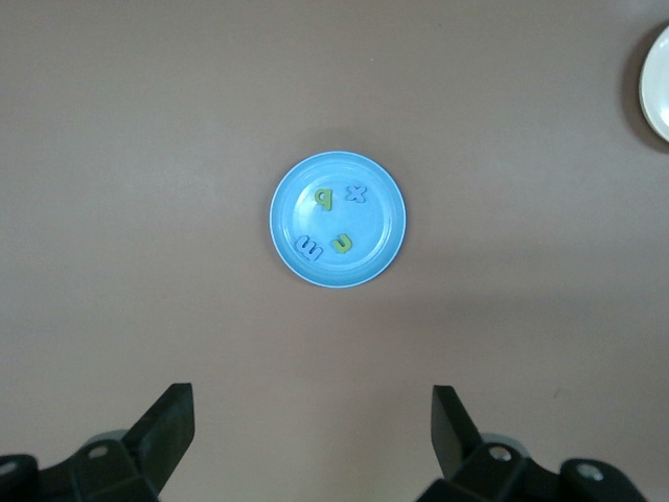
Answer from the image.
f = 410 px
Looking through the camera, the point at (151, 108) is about 59.7 centimeters away.
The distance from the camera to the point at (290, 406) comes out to 65.2 centimeters.
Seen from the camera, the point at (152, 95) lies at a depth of 59.5 centimeters.
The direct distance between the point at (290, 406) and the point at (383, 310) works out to 21.7 centimeters.
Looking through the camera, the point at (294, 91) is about 59.7 centimeters away.
